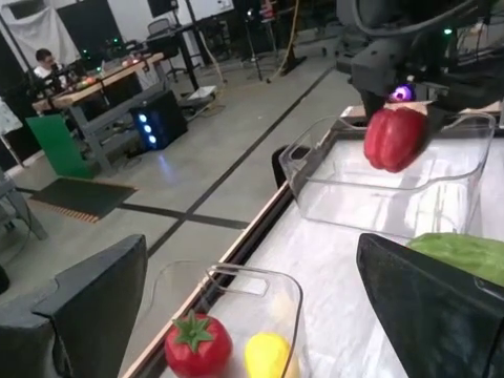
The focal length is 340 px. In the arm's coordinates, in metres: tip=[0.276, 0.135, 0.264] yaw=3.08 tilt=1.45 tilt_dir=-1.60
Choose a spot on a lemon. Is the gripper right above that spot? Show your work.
Lemon: pixel (269, 352)
Going straight down, the gripper lands: below the picture
Gap right in the picture ≈ -0.027 m
Gap up in the picture ≈ 0.130 m
Picture right, in the arm's axes = (cos(yaw), sin(yaw)) = (cos(3.08), sin(3.08)) = (-0.998, 0.062)
Picture up, in the arm's axes = (-sin(yaw), cos(yaw)) = (-0.062, -0.998)
Move = gap right × picture right + gap up × picture up = -0.027 × (-0.998, 0.062) + 0.130 × (-0.062, -0.998) = (0.019, -0.131) m
Target = tip + move = (0.276, 0.135) + (0.019, -0.131) = (0.295, 0.004) m
Length of the move = √(0.019² + (-0.131)²) = 0.132 m
Lined up (within 0.02 m)? 0.132 ≥ 0.02, so no
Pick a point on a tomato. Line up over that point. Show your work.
Tomato: pixel (195, 341)
Going straight down, the gripper lands: below the picture
Gap right in the picture ≈ -0.097 m
Gap up in the picture ≈ 0.146 m
Picture right, in the arm's axes = (cos(yaw), sin(yaw)) = (cos(3.08), sin(3.08)) = (-0.998, 0.062)
Picture up, in the arm's axes = (-sin(yaw), cos(yaw)) = (-0.062, -0.998)
Move = gap right × picture right + gap up × picture up = -0.097 × (-0.998, 0.062) + 0.146 × (-0.062, -0.998) = (0.088, -0.152) m
Target = tip + move = (0.276, 0.135) + (0.088, -0.152) = (0.364, -0.017) m
Length of the move = √(0.088² + (-0.152)²) = 0.176 m
Lined up before moving (within 0.02 m)? 0.176 ≥ 0.02, so no
